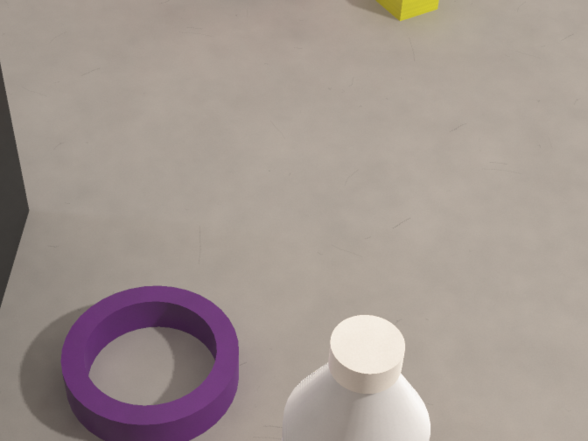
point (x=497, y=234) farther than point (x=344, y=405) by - 29.4 cm
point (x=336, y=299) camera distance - 66.0 cm
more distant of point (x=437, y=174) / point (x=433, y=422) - point (x=437, y=174)
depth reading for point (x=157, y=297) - 62.5 cm
